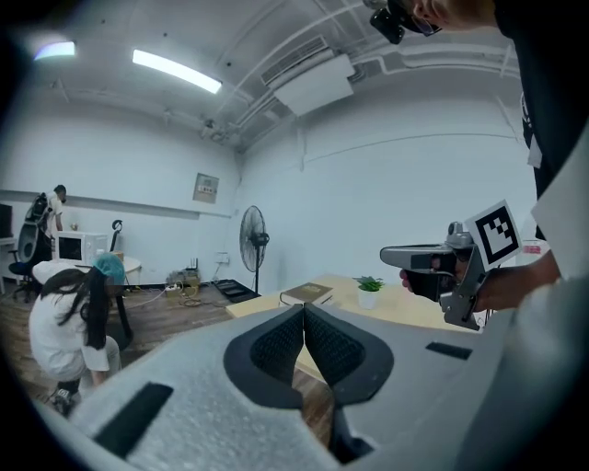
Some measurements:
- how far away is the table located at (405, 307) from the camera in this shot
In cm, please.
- Depth: 55.2 cm.
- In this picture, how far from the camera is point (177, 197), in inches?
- About 75.0 in.
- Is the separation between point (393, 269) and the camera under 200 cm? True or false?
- True
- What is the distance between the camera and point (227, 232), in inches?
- It's roughly 107.6 in from the lens.
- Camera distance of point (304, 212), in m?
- 1.696 m, roughly.
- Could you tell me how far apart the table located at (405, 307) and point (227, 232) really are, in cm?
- Just about 300.1 cm.
